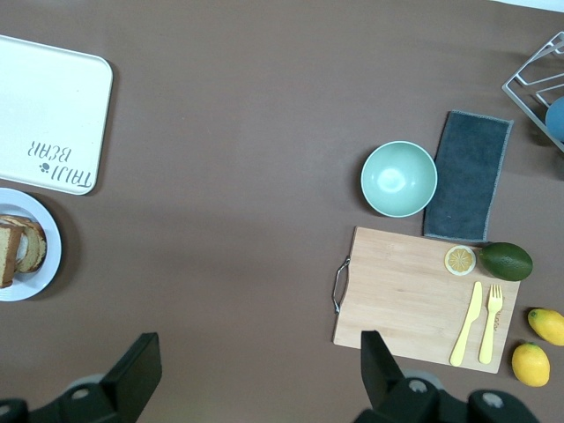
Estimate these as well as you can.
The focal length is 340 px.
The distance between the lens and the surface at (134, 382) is 5in.
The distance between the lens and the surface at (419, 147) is 23in.
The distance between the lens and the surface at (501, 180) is 25in.
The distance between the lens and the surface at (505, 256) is 23in.
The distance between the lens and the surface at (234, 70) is 25in.
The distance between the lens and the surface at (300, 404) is 27in.
